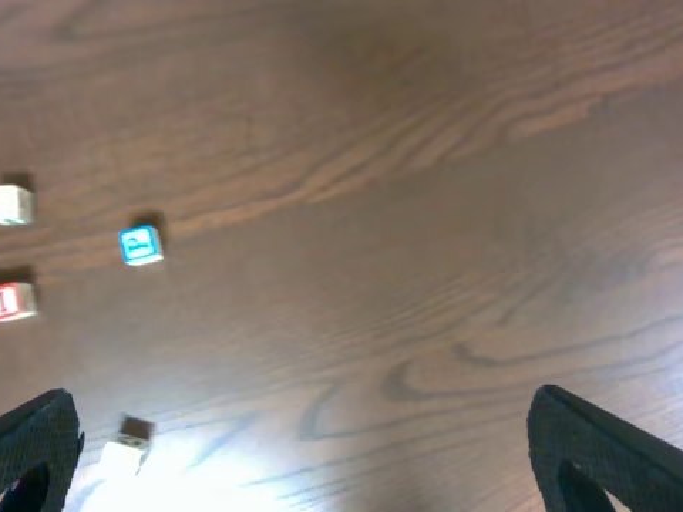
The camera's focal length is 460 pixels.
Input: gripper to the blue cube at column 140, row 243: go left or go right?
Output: left
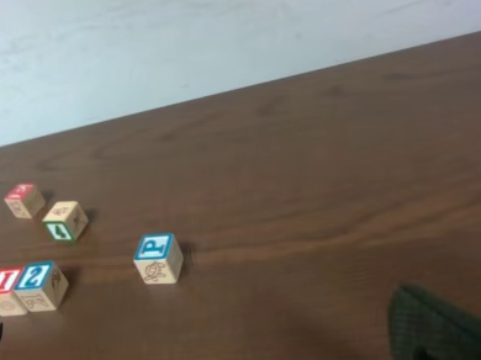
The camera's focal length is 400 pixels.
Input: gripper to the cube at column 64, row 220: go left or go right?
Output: left
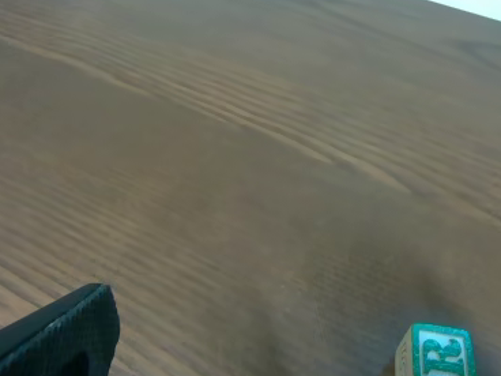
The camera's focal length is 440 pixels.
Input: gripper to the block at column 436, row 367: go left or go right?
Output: right
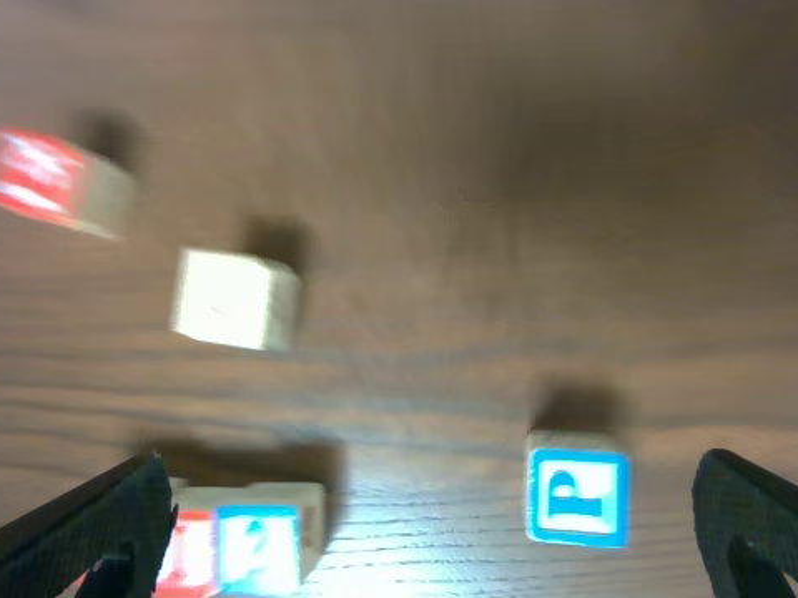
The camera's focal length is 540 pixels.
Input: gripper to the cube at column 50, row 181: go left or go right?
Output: left
